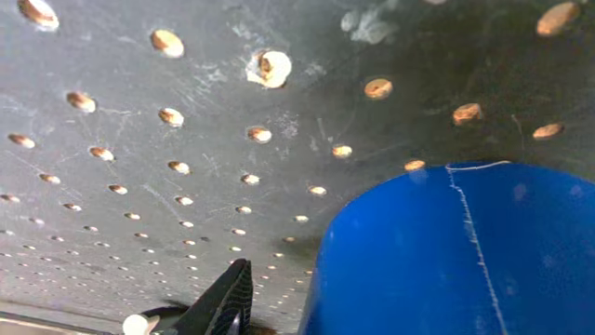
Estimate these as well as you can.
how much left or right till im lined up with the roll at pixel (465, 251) Probably 33 mm right.
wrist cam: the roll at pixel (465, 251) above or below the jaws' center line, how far Go 33 mm up.
